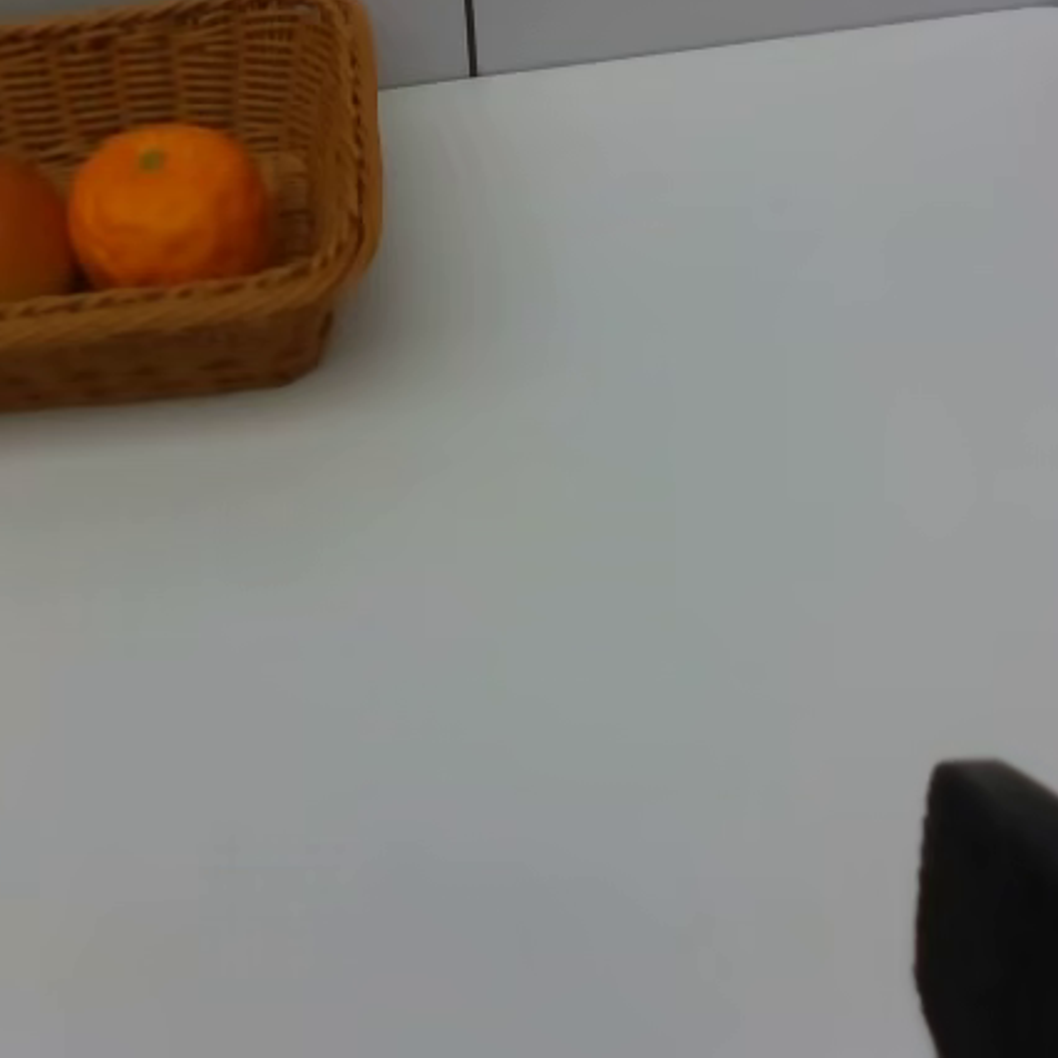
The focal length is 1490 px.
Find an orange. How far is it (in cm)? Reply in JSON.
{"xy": [167, 199], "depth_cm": 55.0}
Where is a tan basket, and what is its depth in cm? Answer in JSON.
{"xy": [271, 65], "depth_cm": 64.8}
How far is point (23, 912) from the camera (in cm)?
42.4
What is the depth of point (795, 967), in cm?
38.8
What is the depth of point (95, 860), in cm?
43.3
